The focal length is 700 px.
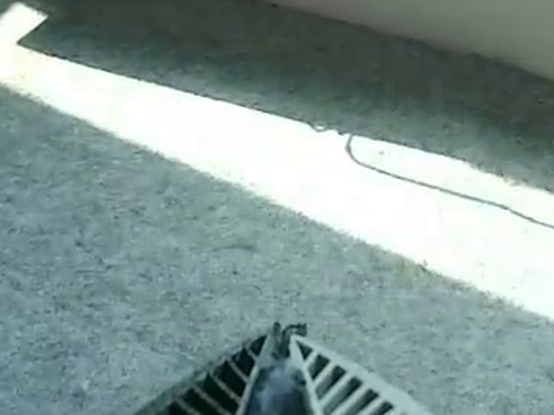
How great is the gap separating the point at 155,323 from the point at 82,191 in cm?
9.3

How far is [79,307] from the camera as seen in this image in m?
0.293

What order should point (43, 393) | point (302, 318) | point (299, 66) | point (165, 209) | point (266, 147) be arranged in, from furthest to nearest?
point (299, 66)
point (266, 147)
point (165, 209)
point (302, 318)
point (43, 393)

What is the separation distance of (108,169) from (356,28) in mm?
218

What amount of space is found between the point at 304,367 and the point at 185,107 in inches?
11.94

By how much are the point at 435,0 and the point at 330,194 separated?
0.200m

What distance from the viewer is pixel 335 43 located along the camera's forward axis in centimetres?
47.5

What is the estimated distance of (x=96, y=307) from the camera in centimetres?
29.3

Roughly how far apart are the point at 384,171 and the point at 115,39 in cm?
20.5

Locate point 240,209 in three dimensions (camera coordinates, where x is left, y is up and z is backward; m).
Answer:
(0.018, -0.001, -0.342)

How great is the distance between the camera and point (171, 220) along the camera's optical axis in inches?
13.18

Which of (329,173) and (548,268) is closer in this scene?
(548,268)

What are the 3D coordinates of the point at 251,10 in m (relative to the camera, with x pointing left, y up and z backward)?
(0.018, 0.139, -0.507)

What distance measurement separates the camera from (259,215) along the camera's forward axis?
1.114 feet

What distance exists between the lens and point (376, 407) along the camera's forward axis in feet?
0.348

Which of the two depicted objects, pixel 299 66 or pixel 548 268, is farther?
pixel 299 66

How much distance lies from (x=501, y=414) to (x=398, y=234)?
102 mm

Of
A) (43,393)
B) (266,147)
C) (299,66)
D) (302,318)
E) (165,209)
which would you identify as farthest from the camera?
(299,66)

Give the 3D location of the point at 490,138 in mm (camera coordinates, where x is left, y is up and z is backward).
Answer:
(-122, 39, -398)

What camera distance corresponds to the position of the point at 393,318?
29.2 cm

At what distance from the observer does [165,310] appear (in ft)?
0.958

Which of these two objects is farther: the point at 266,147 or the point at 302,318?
the point at 266,147

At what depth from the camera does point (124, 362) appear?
272mm
